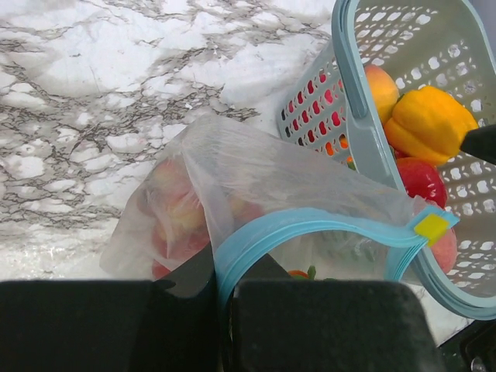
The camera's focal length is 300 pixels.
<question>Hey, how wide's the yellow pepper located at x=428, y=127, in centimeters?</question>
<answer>7.8 cm</answer>
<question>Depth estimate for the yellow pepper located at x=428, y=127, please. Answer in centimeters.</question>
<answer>31.3 cm</answer>
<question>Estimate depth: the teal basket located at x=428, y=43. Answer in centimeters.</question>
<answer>34.2 cm</answer>
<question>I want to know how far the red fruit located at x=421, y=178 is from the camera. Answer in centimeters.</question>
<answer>30.9 cm</answer>
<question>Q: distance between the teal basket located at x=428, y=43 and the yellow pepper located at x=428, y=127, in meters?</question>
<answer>0.108 m</answer>
